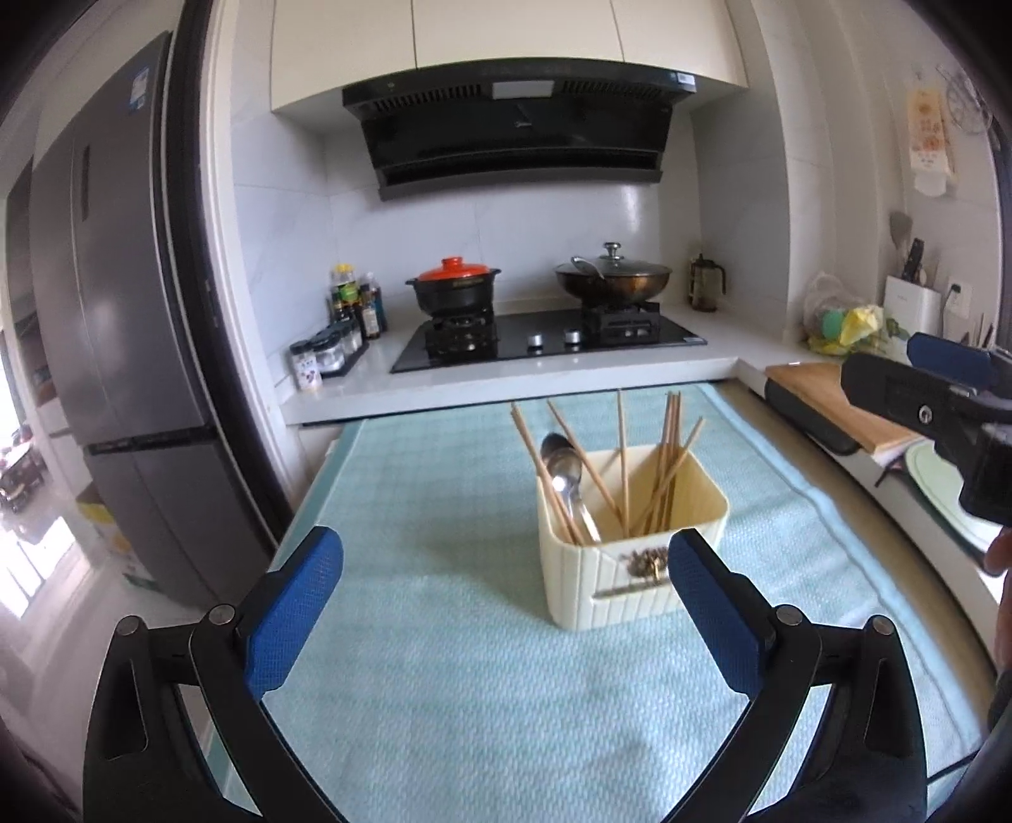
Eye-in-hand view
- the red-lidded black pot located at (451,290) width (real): 20.1 cm.
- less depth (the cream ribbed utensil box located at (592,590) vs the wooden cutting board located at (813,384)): The cream ribbed utensil box.
